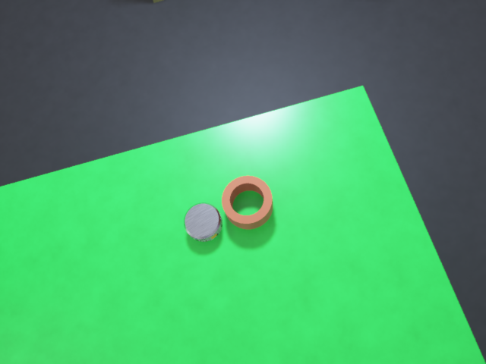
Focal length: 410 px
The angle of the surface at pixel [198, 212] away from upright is 90 degrees.
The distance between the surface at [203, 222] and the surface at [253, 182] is 14 cm.
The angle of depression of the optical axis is 68 degrees.
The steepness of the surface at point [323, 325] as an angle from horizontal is 0 degrees.
